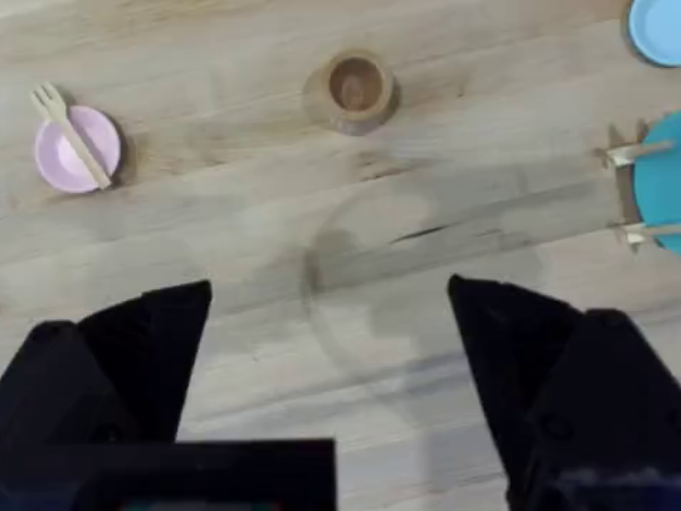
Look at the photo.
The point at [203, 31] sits 472mm from the camera.
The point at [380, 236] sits 471mm from the camera.
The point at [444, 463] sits 473mm from the camera.
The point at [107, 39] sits 473mm from the camera.
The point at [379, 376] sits 473mm from the camera.
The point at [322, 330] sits 473mm from the camera.
